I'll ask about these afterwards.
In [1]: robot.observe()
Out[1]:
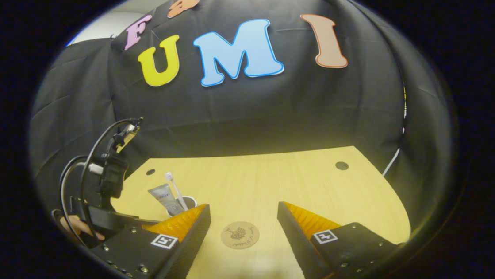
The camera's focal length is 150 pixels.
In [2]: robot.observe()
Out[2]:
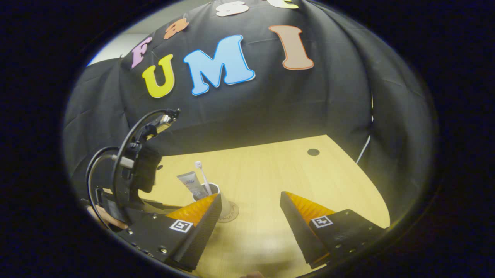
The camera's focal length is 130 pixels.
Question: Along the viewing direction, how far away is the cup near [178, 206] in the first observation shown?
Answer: 0.243 metres, roughly.

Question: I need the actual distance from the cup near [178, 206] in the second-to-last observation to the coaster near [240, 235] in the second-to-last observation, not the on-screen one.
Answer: Close to 0.159 metres.

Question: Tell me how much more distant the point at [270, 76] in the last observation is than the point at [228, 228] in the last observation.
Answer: Approximately 0.216 metres.

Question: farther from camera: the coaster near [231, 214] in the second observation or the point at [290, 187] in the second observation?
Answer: That would be the point at [290, 187] in the second observation.

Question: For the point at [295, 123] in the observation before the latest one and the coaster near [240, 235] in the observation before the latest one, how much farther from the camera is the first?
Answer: Close to 0.300 metres.

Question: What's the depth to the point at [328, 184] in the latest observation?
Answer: Depth: 0.313 metres.

